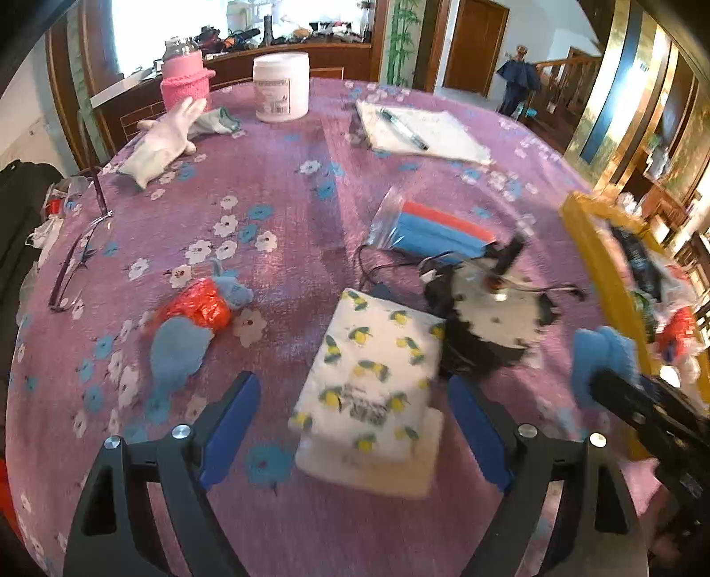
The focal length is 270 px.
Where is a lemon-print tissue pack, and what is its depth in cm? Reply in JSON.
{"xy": [363, 399], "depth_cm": 10.5}
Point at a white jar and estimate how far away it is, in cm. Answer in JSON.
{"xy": [282, 75], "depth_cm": 27.7}
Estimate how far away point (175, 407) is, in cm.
13.0
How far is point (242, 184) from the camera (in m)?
0.247
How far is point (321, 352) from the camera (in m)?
0.116
